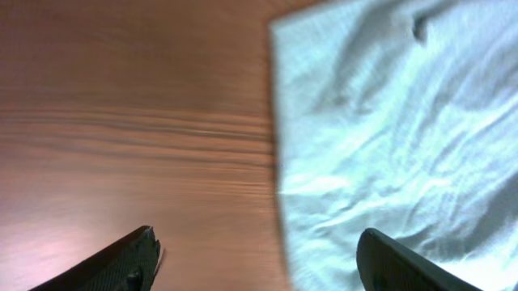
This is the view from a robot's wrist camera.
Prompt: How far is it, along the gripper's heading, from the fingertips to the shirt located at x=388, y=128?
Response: 11.0 cm

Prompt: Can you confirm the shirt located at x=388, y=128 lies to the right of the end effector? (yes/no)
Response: yes

